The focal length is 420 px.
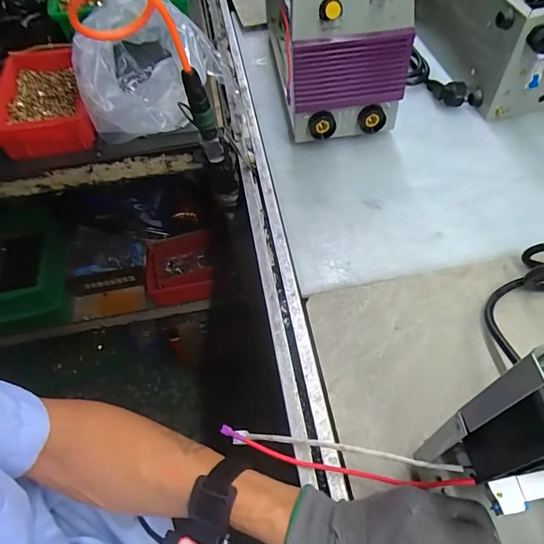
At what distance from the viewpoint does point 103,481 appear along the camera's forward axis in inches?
14.07

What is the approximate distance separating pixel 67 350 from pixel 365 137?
43.43 inches

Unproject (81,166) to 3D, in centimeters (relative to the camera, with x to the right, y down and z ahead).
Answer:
(-27.1, -15.0, 60.5)

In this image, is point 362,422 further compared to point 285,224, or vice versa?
point 285,224

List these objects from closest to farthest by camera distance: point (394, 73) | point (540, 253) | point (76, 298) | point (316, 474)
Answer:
point (316, 474), point (540, 253), point (394, 73), point (76, 298)

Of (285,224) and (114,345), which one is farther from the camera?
(114,345)

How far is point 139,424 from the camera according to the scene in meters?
0.374

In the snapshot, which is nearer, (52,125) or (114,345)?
(52,125)

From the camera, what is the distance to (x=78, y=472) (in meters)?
0.357

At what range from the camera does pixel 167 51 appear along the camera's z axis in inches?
26.62

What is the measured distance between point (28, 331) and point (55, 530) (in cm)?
64.0

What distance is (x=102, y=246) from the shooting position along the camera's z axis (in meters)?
0.944

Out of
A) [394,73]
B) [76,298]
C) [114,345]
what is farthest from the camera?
[114,345]

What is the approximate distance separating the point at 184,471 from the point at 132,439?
53mm

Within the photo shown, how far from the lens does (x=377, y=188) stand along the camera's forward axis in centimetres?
57.0

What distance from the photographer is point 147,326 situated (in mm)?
1207

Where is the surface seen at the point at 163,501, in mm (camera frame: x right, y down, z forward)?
(-92, 195, 354)

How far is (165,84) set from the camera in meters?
0.622

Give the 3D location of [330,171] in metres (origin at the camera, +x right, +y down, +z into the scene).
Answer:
(0.086, -0.145, 0.600)

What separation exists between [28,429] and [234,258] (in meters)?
0.630

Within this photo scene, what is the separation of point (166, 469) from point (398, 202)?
42.5cm

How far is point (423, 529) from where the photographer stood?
10.92 inches

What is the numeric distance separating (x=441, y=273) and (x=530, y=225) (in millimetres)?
148
